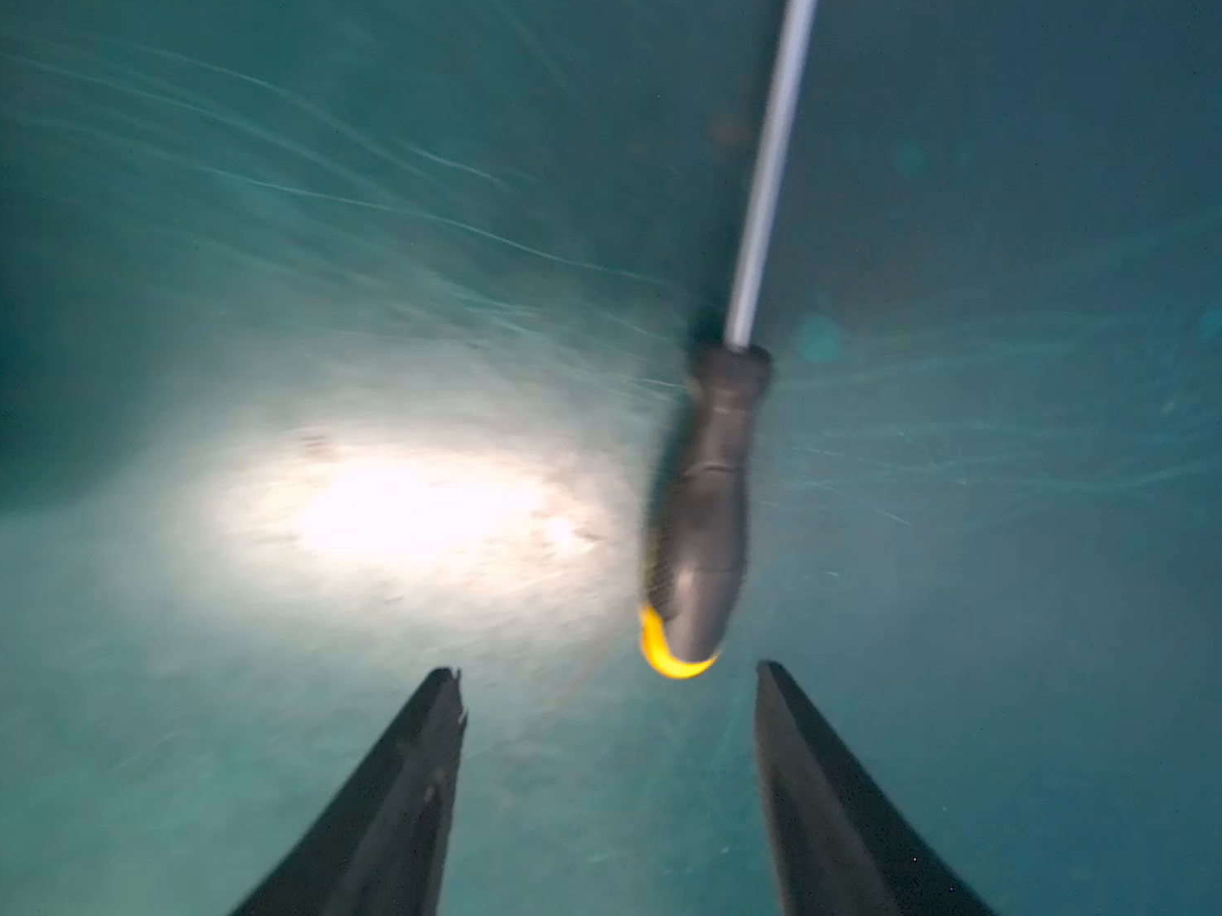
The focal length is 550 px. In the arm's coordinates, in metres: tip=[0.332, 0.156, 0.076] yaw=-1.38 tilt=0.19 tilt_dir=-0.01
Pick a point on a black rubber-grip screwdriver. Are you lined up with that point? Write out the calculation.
Black rubber-grip screwdriver: pixel (701, 516)
Where the gripper would land: (600, 523)
Error right in the image ≈ 0.024 m
Error up in the image ≈ 0.014 m
Image right, in the arm's axes = (cos(yaw), sin(yaw)) = (cos(-1.38), sin(-1.38)) = (0.190, -0.982)
Image up, in the arm's axes = (-sin(yaw), cos(yaw)) = (0.982, 0.190)
Move = error right * image right + error up * image up = 0.024 * (0.190, -0.982) + 0.014 * (0.982, 0.190) = (0.018, -0.021) m
New position = tip + move = (0.332, 0.156) + (0.018, -0.021) = (0.350, 0.135) m
Distance to move = sqrt(0.018^2 + (-0.021)^2) = 0.028 m
Lined up (within 0.02 m)? 0.028 >= 0.02, so no
